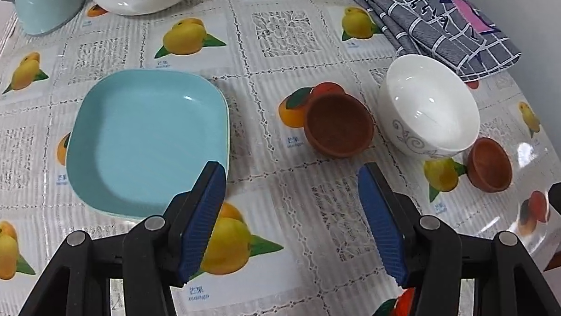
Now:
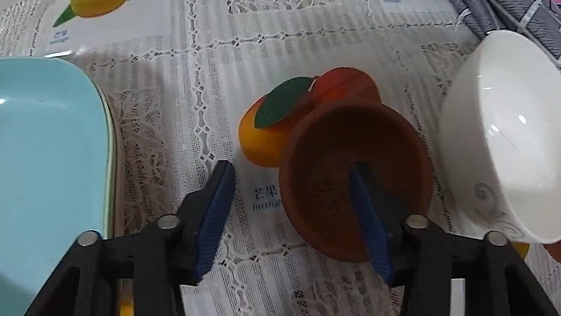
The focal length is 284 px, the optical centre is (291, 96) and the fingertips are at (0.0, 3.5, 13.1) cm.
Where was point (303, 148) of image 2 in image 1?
[311, 115]
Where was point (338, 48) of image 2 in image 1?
[323, 74]
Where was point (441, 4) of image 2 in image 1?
[385, 45]
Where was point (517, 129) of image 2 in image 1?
[433, 110]
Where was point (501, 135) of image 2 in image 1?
[424, 115]
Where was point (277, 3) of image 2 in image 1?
[289, 51]
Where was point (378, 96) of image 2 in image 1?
[344, 92]
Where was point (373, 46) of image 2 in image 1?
[342, 72]
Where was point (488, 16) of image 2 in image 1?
[414, 49]
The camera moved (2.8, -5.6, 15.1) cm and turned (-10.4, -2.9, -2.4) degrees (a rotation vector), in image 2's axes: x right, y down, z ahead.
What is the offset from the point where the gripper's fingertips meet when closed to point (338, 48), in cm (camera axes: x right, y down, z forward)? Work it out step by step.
In image 1: (323, 74)
Lens distortion: small
Corrected for the turn = (323, 74) rotated by (10.4, 2.9, 2.4) degrees = (341, 22)
Parallax in y = 22 − 48 = -26 px
Pixels from centre = 22 − 96 = -74 px
Depth = (focal length × move down − pixels from centre × move ahead) ÷ parallax = (284 × (-5.6) − (-74) × 15.1) ÷ (-26) = (-1590.4 − (-1117.4)) ÷ (-26) = -473 ÷ (-26) = 18.2 cm
Right of the camera = (x − centre x) × depth ÷ focal length = (338 − 291) × 18.2 ÷ 284 = 3.0 cm
Down from the camera = (y − centre y) × depth ÷ focal length = (48 − 96) × 18.2 ÷ 284 = -3.1 cm
From the fingertips = (right, down, depth) − fingertips = (3.0, -3.1, 18.2) − (0.0, 3.5, 13.1) = (3.0, -6.6, 5.1) cm
If I closed now, would that point be between the fingertips? no
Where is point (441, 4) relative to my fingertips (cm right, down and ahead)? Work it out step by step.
In image 1: (385, 45)
Lens distortion: too large to triangulate
Estimated depth ≈ 21.6 cm
Right of the camera ≈ 13.3 cm
Down from the camera ≈ -8.1 cm
From the fingertips = (right, down, depth) − fingertips = (13.3, -8.1, 21.6) − (0.0, 3.5, 13.1) = (13.3, -11.6, 8.5) cm
If I closed now, would that point be between the fingertips? no
